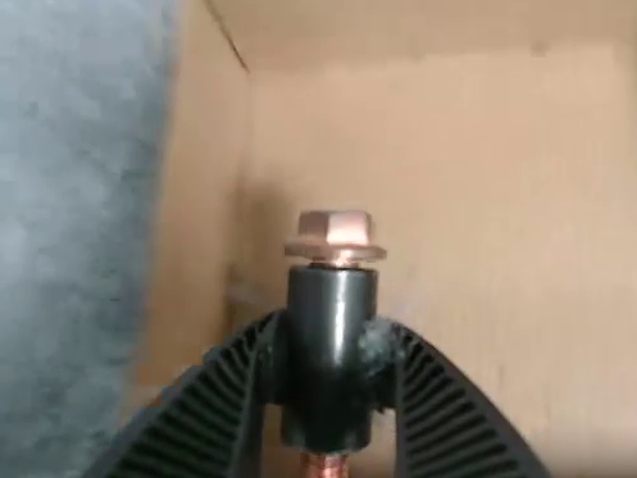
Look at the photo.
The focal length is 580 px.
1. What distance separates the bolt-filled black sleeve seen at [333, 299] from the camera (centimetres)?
11.3
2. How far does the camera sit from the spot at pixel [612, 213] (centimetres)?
16.2
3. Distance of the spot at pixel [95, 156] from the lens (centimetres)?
20.2
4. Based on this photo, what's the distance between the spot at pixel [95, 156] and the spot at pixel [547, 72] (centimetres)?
15.2
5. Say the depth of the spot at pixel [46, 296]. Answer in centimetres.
19.2
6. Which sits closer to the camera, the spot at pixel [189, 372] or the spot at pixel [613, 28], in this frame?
spot at pixel [189, 372]
